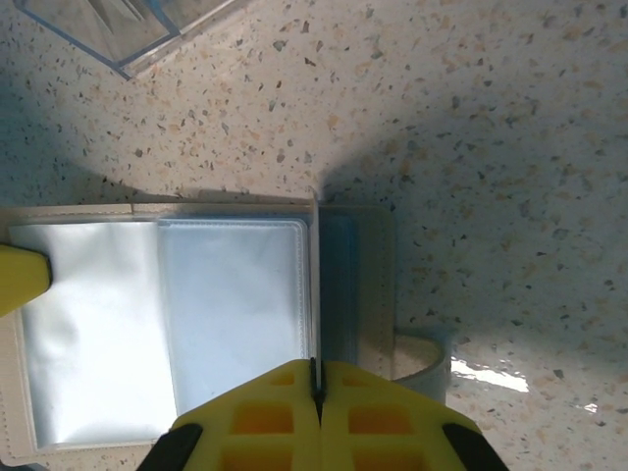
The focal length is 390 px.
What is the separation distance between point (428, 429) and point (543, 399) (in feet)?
0.230

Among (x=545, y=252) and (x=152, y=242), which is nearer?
(x=545, y=252)

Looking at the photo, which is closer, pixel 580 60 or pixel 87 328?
pixel 580 60

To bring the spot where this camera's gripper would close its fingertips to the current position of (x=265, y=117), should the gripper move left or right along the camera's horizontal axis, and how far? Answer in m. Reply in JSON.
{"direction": "left", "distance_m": 0.018}

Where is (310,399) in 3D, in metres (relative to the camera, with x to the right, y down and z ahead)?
(-0.001, 0.030, 0.071)

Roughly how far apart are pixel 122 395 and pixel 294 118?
0.128 metres

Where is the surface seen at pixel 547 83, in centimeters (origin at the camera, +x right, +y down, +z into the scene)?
(5.8, -3.9, 9.5)

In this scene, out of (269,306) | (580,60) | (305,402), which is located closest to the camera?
(305,402)

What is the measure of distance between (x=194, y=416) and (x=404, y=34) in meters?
0.106

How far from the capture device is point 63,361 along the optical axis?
0.499ft

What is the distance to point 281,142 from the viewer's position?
0.414ft

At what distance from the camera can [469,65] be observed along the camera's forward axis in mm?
101

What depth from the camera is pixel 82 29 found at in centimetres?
14.9

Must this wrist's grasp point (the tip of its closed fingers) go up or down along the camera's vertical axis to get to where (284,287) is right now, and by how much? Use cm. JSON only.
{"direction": "up", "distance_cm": 1.9}

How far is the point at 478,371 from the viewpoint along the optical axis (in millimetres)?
115

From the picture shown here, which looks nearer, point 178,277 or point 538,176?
point 538,176

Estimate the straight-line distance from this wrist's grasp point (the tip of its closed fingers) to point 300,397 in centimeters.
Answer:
2.2

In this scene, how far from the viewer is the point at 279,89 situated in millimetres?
123

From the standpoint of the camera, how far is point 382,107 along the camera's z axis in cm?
11.2

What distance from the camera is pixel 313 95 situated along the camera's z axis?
4.68 inches

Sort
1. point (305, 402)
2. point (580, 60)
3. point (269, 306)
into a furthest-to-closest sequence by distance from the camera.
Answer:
point (269, 306), point (580, 60), point (305, 402)

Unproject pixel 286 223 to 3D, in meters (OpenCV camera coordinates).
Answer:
(-0.010, -0.005, 0.127)

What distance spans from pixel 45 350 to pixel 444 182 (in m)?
0.162

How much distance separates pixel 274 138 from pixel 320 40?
0.108 feet

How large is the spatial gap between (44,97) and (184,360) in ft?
0.423

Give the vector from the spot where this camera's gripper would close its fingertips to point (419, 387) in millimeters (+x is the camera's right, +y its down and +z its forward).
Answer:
(28, 7, 14)

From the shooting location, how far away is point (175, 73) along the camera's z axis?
0.137 meters
